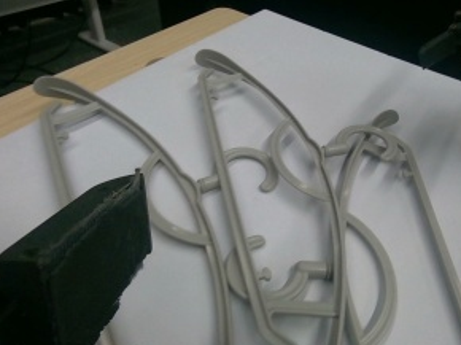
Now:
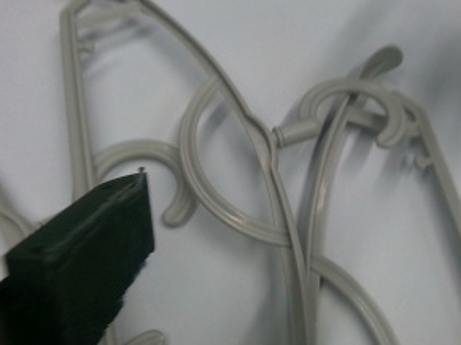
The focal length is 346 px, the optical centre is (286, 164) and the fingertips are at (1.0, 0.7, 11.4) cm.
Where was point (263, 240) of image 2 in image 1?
[319, 198]
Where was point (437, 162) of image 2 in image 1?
[416, 176]
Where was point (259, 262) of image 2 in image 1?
[314, 211]
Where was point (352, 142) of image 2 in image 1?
[366, 162]
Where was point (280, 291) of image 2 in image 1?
[325, 226]
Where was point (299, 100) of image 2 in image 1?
[337, 134]
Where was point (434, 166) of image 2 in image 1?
[414, 177]
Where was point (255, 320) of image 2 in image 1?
[311, 238]
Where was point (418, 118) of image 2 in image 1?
[406, 151]
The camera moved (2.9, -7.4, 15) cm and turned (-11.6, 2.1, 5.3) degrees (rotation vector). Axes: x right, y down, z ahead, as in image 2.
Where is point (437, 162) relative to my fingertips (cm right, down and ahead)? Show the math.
Match in image 1: (416, 176)
Lens distortion: small
With the camera's turn undone = (416, 176) rotated by (11.6, -2.1, -5.3) degrees = (401, 94)
Parallax in y = 94 − 162 = -68 px
Pixels from centre = 94 − 164 = -70 px
Depth = (focal length × move down − pixels from centre × move ahead) / parallax = (346 × (-7.4) − (-70) × 15) / (-68) = (-2560.4 − (-1050)) / (-68) = -1510.4 / (-68) = 22.2 cm
Right of the camera = (x − centre x) × depth / focal length = (437 − 286) × 22.2 / 346 = 9.7 cm
Down from the camera = (y − centre y) × depth / focal length = (162 − 164) × 22.2 / 346 = -0.1 cm
From the fingertips = (right, down, depth) − fingertips = (9.7, -0.1, 22.2) − (1.0, 0.7, 11.4) = (8.7, -0.8, 10.8) cm
Would the fingertips close on that exact spot? no
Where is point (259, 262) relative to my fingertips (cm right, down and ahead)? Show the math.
Match in image 1: (314, 211)
Lens distortion: small
With the camera's turn undone = (314, 211) rotated by (11.6, -2.1, -5.3) degrees = (302, 139)
Parallax in y = 139 − 262 = -123 px
Pixels from centre = 139 − 164 = -25 px
Depth = (focal length × move down − pixels from centre × move ahead) / parallax = (346 × (-7.4) − (-25) × 15) / (-123) = (-2560.4 − (-375)) / (-123) = -2185.4 / (-123) = 17.8 cm
Right of the camera = (x − centre x) × depth / focal length = (259 − 286) × 17.8 / 346 = -1.4 cm
Down from the camera = (y − centre y) × depth / focal length = (262 − 164) × 17.8 / 346 = 5.0 cm
From the fingertips = (right, down, depth) − fingertips = (-1.4, 5.0, 17.8) − (1.0, 0.7, 11.4) = (-2.4, 4.3, 6.4) cm
Would the fingertips close on that exact spot? no
